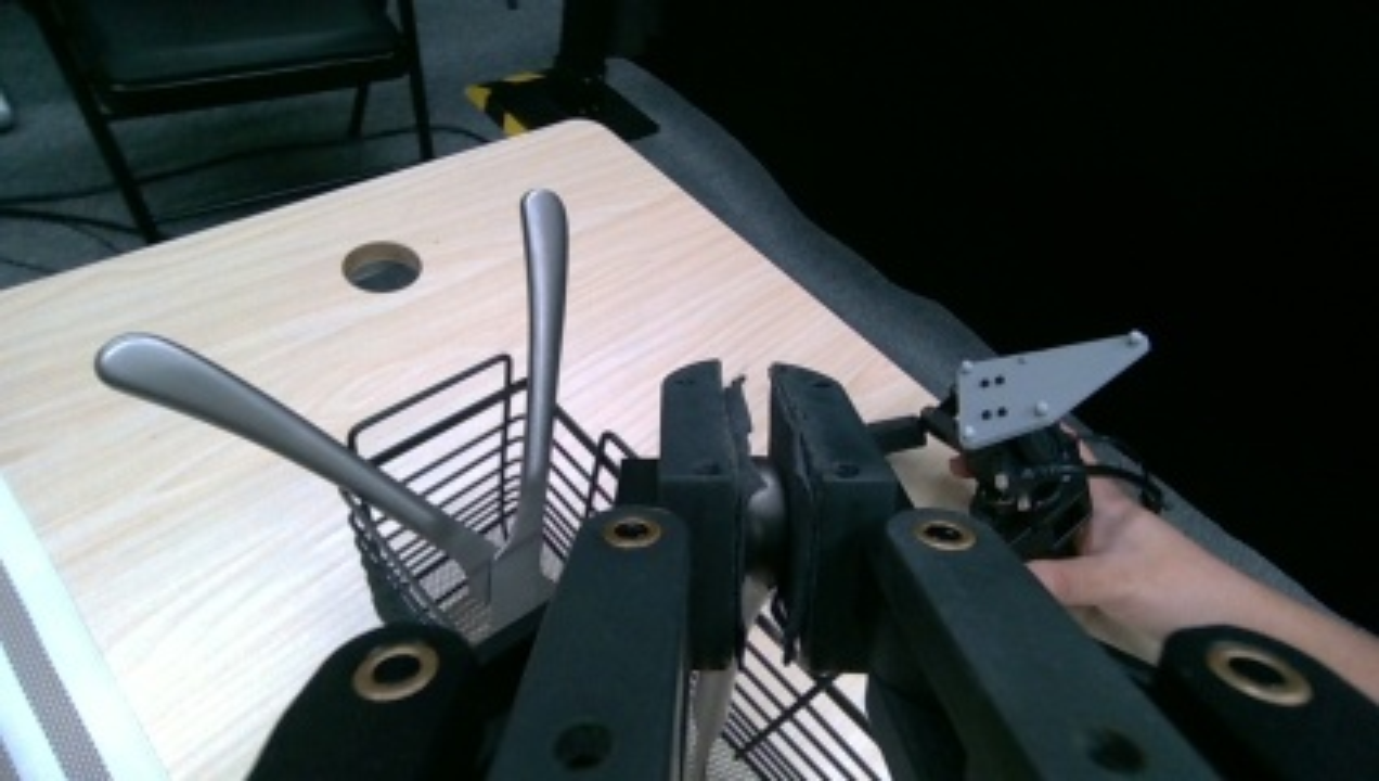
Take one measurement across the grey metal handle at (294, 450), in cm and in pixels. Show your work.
Physical span ≈ 13.2 cm
Opposite edges: (108, 343), (489, 562)
Span in pixels = sqrt((489 - 108)^2 + (562 - 343)^2) = 439 px
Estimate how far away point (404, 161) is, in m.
1.468
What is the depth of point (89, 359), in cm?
38.0
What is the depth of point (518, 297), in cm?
47.5
